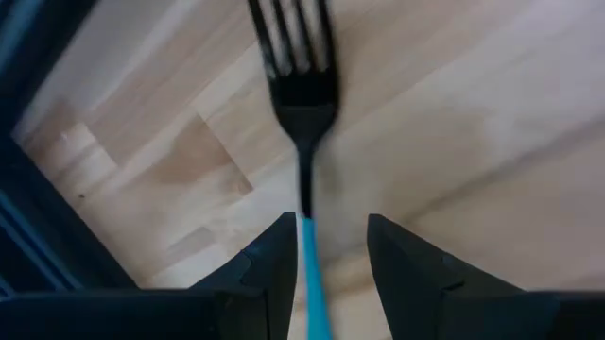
[request] Distance of the teal-handled fork at 304,105 from the lens?
[reply] 10.9 cm.
[request] Find the distance between the teal-handled fork at 304,105 and the surface at 492,178.
[reply] 6.8 cm.
[request] is the camera less than 6 cm away from the surface at 41,39
Yes or no?
[reply] No.
[request] Could you check if the surface at 395,26 is closer to the camera than 7 cm? Yes or no?
[reply] No.
